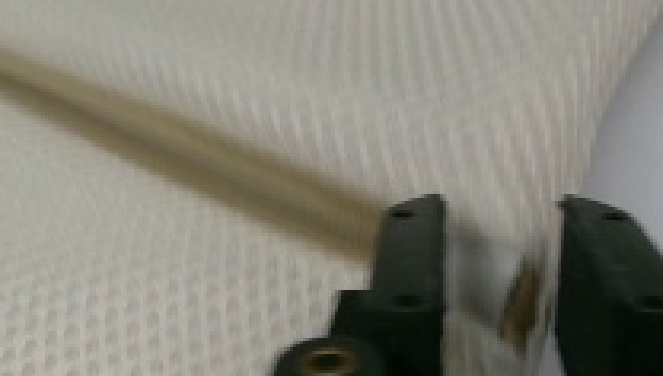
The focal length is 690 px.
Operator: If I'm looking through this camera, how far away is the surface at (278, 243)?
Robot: About 13.1 centimetres.
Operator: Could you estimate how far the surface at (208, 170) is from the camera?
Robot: Its depth is about 15.5 centimetres.
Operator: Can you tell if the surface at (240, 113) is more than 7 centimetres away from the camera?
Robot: yes
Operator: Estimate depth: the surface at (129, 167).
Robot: It's 16.6 centimetres away.
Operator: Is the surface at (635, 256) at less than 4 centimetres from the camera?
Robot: no
